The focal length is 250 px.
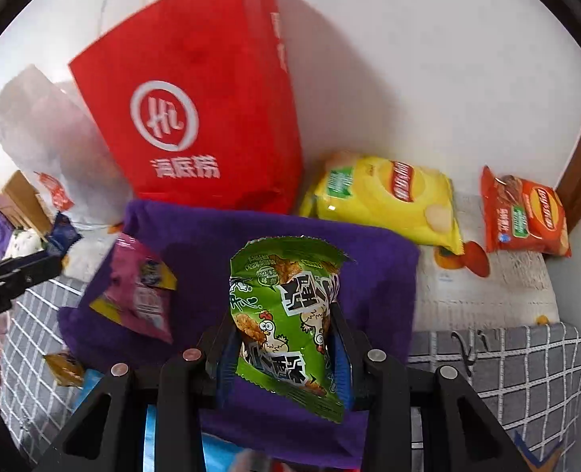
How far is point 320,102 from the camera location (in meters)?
0.27

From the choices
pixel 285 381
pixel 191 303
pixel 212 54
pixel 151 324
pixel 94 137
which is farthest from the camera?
pixel 94 137

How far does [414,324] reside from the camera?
19.3cm

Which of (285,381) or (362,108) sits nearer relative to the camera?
(285,381)

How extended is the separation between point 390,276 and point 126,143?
1.068 feet

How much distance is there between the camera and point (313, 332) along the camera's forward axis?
88mm

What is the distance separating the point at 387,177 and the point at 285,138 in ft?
0.41

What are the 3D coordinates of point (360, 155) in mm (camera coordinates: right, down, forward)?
(89, -102, 294)

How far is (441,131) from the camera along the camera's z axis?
0.835 feet

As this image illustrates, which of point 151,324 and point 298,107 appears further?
point 298,107

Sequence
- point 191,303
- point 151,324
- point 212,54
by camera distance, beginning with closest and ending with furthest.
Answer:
point 212,54 < point 151,324 < point 191,303

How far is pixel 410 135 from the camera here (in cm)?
27.4

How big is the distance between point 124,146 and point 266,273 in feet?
0.90

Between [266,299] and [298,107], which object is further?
[298,107]

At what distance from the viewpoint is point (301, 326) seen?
0.284 feet

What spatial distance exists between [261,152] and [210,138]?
5.2 cm

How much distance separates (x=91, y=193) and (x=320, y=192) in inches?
13.01

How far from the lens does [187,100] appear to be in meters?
0.18

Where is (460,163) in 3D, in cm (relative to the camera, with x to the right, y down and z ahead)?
(24.1, -10.5, 27.8)

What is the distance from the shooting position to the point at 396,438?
0.04 m

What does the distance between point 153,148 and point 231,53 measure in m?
0.15

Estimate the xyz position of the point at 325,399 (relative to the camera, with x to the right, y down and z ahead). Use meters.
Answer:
(0.015, 0.069, 0.087)

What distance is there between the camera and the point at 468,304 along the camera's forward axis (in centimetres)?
19.9
